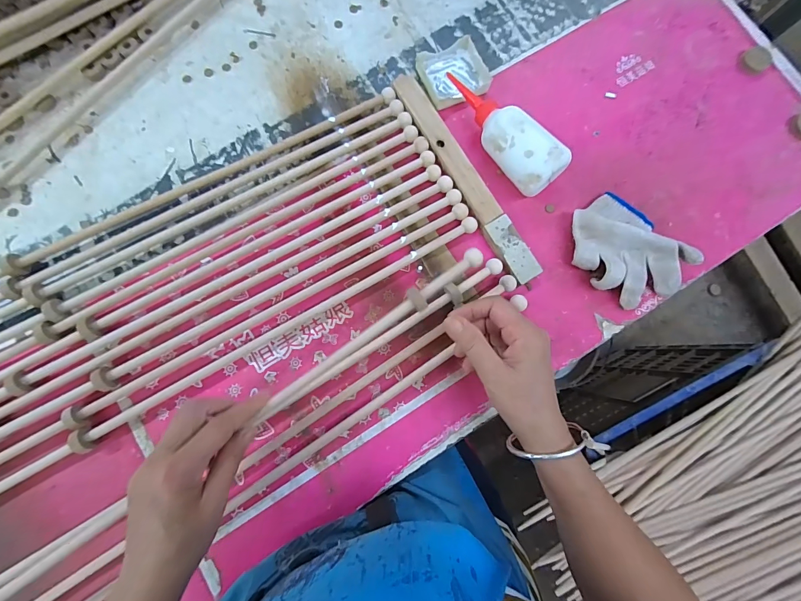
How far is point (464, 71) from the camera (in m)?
0.433
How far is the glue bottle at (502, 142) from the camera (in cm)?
40.8
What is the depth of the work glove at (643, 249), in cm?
40.1
